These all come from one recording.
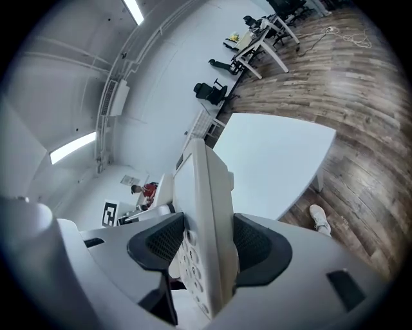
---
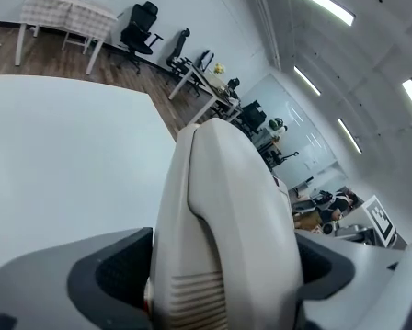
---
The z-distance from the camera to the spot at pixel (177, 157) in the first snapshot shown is 3.30 m.
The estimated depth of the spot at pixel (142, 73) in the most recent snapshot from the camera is 2.26 m.
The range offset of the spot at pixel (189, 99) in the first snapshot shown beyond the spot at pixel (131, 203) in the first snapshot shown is 0.42 m.
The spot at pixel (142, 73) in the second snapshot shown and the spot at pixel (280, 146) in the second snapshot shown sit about 5.07 m from each other.
